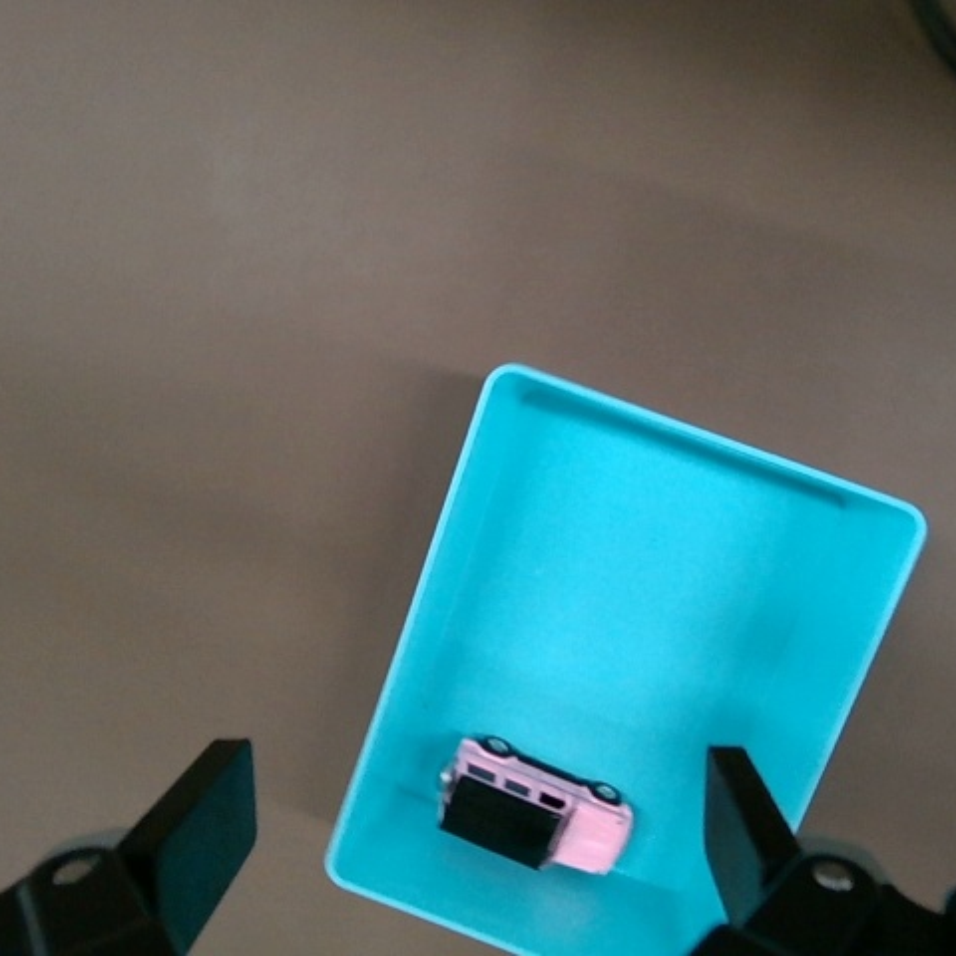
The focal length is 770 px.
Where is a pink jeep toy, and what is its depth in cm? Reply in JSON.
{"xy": [512, 805], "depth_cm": 48.1}
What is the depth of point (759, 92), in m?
0.465
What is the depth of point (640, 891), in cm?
50.8
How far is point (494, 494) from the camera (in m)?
0.504
